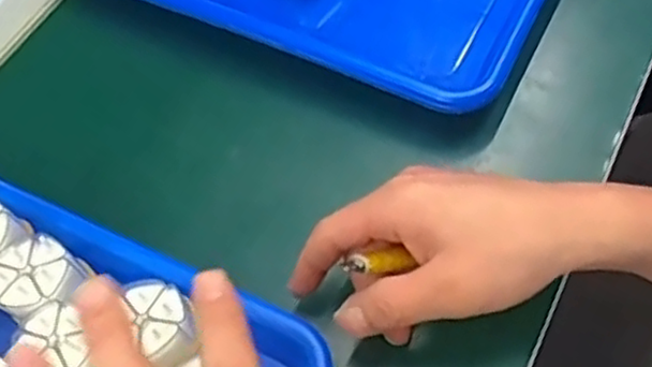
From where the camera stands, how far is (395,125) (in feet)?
1.528

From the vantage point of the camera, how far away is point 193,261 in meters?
0.441

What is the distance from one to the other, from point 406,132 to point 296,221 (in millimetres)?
88

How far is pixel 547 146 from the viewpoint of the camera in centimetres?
44.4

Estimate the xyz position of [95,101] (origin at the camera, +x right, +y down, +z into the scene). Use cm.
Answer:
(-15.1, -5.5, 50.8)

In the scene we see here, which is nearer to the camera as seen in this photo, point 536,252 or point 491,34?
point 536,252

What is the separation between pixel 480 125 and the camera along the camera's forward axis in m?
0.452

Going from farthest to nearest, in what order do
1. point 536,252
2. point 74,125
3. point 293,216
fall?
point 74,125, point 293,216, point 536,252

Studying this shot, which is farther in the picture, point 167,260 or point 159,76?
point 159,76

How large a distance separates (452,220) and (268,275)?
0.137 m

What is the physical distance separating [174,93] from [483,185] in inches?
9.30

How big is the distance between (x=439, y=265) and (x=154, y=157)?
0.709 ft

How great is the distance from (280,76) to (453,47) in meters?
0.116

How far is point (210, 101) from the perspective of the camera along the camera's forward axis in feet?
1.613

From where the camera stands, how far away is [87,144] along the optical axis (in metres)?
0.491

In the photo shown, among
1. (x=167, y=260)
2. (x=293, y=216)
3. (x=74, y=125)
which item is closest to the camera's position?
(x=167, y=260)

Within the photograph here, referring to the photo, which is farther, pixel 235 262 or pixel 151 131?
pixel 151 131

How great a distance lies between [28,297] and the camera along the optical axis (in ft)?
1.221

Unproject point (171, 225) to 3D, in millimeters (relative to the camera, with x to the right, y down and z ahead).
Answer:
(-90, 24, 450)

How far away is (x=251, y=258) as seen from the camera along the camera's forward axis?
44.1 centimetres

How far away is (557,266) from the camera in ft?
1.106

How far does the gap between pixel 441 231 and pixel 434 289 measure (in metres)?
0.027

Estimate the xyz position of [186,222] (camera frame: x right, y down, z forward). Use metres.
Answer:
(-0.081, 0.023, 0.451)
